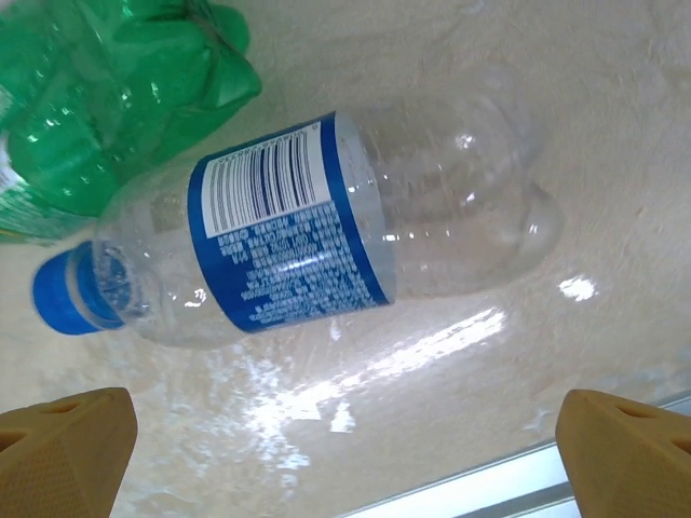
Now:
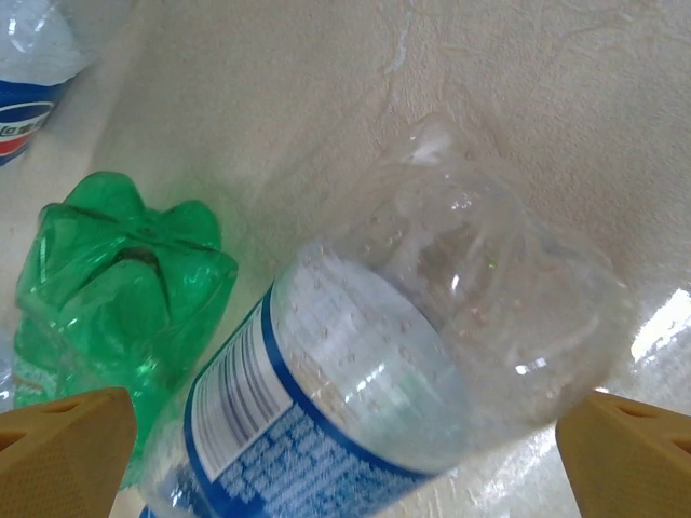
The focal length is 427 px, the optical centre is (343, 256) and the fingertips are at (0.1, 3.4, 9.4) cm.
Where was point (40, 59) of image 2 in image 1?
out of view
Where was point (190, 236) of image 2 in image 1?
[232, 42]
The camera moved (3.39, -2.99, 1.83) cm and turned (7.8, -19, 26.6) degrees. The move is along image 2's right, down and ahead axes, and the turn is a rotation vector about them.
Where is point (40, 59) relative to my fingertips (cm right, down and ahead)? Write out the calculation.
In image 1: out of view, so can't triangulate
Depth ≈ 11.8 cm
Right of the camera = (x - centre x) * depth / focal length = (40 - 343) * 11.8 / 427 = -8.4 cm
Down from the camera = (y - centre y) * depth / focal length = (59 - 256) * 11.8 / 427 = -5.4 cm
Offset = (right, down, depth) - fingertips = (-8.4, -5.4, 11.8) - (0.1, 3.4, 9.4) = (-8.5, -8.8, 2.4) cm
Is that point where the fingertips would close? no
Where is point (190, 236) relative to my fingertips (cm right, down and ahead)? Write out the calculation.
In image 1: (232, 42)
Lens distortion: small
Without the rotation = (232, 42) rotated by (-7.8, 19, -26.6) degrees = (311, 152)
Disparity in x = 311 - 190 = 121 px
Pixels from centre = 311 - 343 = -32 px
Depth = (focal length * move right - pixels from centre * move ahead) / disparity = (427 * 3.39 - (-32) * 1.83) / 121 = (1447.53 - (-58.56)) / 121 = 1506.09 / 121 = 12.4 cm
Right of the camera = (x - centre x) * depth / focal length = (190 - 343) * 12.4 / 427 = -4.4 cm
Down from the camera = (y - centre y) * depth / focal length = (236 - 256) * 12.4 / 427 = -0.6 cm
Offset = (right, down, depth) - fingertips = (-4.4, -0.6, 12.4) - (0.1, 3.4, 9.4) = (-4.5, -4.0, 3.0) cm
Is that point where the fingertips would close? no
